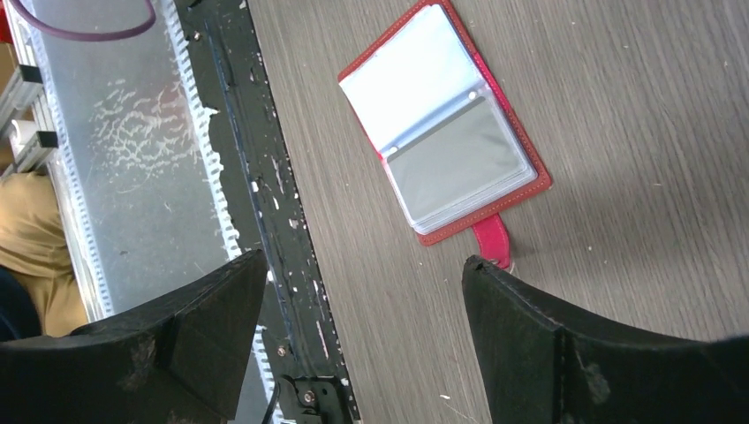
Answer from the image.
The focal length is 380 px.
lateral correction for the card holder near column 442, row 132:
Right.
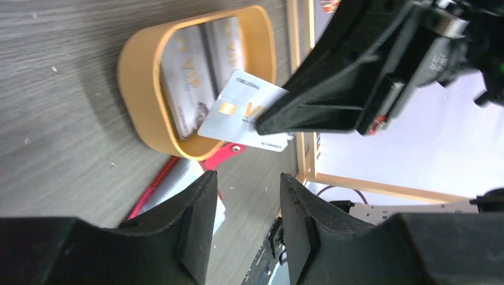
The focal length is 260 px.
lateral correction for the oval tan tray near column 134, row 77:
Left.
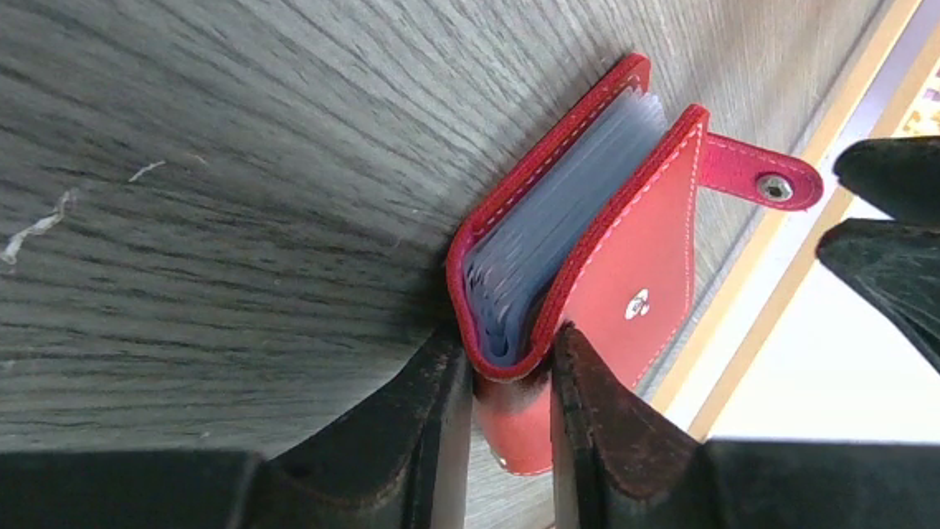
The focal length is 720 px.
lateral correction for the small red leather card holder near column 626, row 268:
Right.
